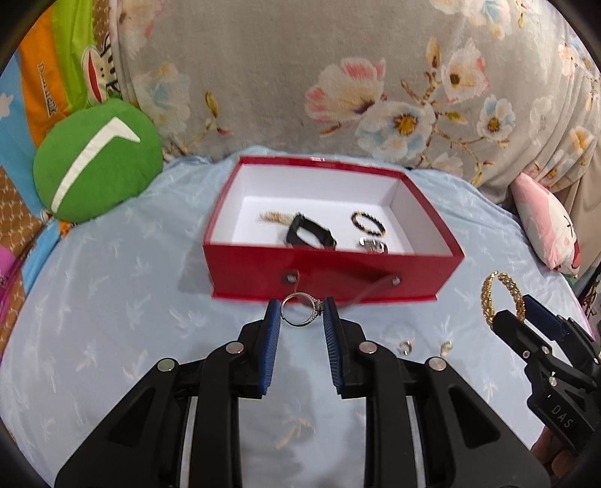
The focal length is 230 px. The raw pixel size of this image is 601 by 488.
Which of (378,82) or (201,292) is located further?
(378,82)

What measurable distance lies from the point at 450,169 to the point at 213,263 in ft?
2.335

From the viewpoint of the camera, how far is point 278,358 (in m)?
0.230

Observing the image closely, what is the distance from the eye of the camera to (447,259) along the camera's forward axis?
248 mm

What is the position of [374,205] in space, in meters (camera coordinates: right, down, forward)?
(0.160, -0.083, 0.477)

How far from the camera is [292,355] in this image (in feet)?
0.766

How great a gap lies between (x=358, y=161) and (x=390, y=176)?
0.122m

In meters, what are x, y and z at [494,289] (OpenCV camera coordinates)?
(0.382, 0.090, 0.329)

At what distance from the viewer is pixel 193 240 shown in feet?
1.137

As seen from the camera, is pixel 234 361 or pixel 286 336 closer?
pixel 234 361

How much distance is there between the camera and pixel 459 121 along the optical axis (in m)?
0.456

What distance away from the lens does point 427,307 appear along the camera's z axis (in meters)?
0.296

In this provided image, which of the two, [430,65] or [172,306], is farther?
[430,65]

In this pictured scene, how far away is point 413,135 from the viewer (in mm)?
519

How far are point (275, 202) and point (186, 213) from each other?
17.5 cm

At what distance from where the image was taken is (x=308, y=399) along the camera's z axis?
197 mm

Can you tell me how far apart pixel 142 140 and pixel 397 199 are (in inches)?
24.11

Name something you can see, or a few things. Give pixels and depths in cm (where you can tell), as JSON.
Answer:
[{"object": "bangle", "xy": [502, 297]}, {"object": "light blue cloth", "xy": [113, 319], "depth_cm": 22.1}, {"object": "black watch", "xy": [308, 235]}, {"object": "dark bead bracelet", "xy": [367, 222]}, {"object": "green round cushion", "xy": [96, 163]}, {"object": "red box", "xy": [331, 272], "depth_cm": 25.2}]
